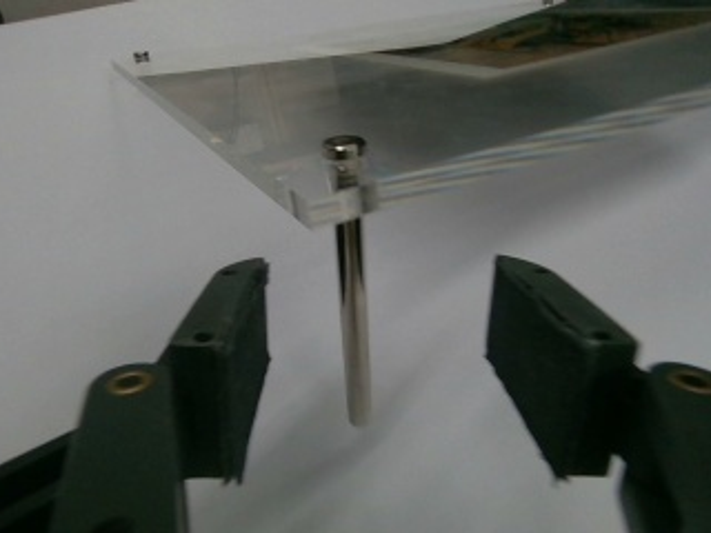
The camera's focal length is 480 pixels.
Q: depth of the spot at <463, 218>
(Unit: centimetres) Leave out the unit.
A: 20.1
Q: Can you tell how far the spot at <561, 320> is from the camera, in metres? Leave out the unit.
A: 0.076
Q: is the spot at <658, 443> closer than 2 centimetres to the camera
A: no
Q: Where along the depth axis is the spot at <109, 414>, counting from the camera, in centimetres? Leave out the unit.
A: 5.8
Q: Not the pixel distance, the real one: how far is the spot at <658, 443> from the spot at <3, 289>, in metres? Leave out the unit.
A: 0.184
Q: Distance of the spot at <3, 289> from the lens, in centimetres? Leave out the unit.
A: 15.6
